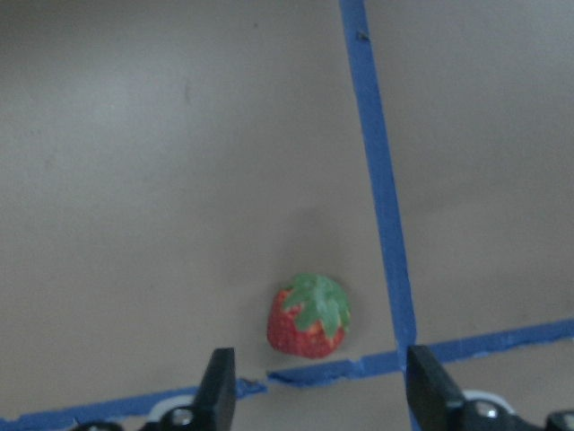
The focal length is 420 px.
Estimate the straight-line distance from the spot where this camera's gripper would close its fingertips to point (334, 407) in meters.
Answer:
0.03

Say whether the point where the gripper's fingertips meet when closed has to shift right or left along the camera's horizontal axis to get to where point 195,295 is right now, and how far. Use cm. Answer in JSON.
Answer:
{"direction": "left", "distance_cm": 5.1}

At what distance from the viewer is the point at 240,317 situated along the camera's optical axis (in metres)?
0.18

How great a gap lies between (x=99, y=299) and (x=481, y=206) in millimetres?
166

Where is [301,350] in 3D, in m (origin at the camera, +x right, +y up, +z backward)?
(0.006, -0.055, -0.172)

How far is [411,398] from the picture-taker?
0.496 ft

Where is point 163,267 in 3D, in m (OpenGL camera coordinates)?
(-0.052, -0.021, -0.175)

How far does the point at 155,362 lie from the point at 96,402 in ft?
0.10

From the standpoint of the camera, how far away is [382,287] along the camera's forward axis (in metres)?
0.18

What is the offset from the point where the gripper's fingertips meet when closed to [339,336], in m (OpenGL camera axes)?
(0.009, 0.008, -0.015)

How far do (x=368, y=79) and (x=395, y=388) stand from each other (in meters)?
0.13

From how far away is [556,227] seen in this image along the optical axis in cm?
17.6

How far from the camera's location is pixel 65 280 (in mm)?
175

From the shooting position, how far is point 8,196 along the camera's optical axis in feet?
0.56

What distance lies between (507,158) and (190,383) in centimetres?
16.4

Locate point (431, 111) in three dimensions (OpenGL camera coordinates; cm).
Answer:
(5.9, 4.3, -17.1)

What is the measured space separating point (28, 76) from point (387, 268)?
0.17 m

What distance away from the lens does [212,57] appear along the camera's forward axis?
0.552 ft

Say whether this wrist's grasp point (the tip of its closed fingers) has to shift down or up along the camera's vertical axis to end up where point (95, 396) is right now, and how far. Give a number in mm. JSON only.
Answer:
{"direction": "down", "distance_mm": 20}

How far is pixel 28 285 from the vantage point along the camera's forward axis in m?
0.17

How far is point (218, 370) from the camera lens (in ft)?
0.44

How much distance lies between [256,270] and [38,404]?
0.365 feet
